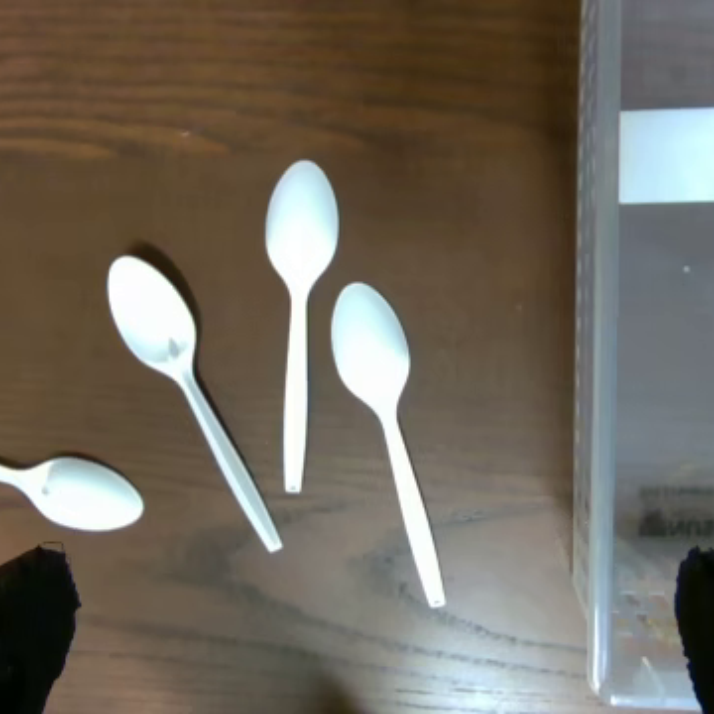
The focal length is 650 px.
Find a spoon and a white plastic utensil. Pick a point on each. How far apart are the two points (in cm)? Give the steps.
Spoon: at (369, 344), depth ≈ 32.5 cm
White plastic utensil: at (149, 306), depth ≈ 32.5 cm
Offset in the image plane ≈ 11.3 cm
Depth offset = 32.5 - 32.5 = 0.0 cm
Straight-line distance = sqrt(offset in the image plane^2 + depth offset^2) = sqrt(11.3^2 + 0.0^2) = 11.3 cm
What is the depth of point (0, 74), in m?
0.342
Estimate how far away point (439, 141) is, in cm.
32.2
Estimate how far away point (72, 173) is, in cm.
34.0
